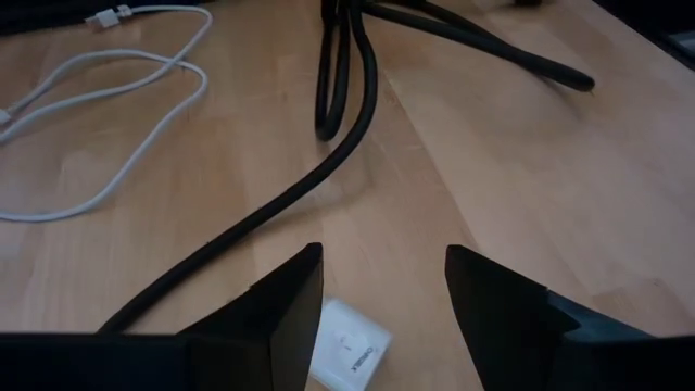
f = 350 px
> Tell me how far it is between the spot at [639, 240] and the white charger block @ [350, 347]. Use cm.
18.4 cm
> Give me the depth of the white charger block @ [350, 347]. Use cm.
14.9 cm
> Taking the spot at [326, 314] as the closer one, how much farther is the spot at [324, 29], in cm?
19.2 cm
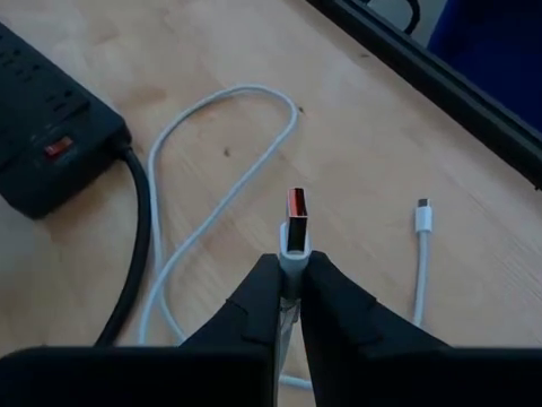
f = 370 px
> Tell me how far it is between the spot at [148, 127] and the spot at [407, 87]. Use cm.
22.5 cm
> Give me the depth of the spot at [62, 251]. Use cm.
25.1 cm
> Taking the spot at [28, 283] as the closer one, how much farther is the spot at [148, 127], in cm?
6.6 cm
